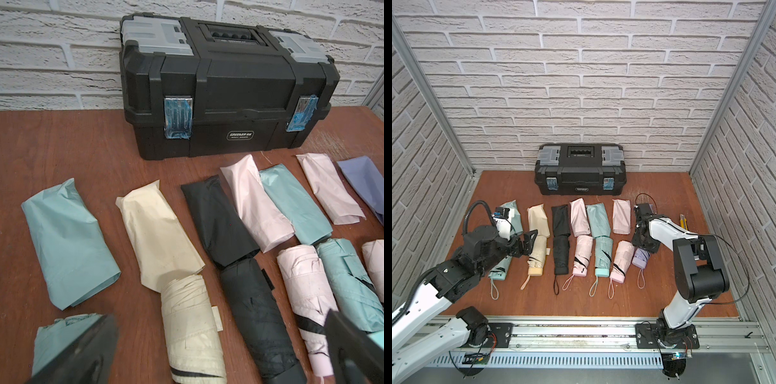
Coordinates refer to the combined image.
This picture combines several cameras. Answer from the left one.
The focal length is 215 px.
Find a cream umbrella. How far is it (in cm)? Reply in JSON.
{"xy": [193, 328], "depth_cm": 24.9}
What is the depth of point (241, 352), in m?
0.284
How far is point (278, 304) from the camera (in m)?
0.326
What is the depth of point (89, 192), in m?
0.379
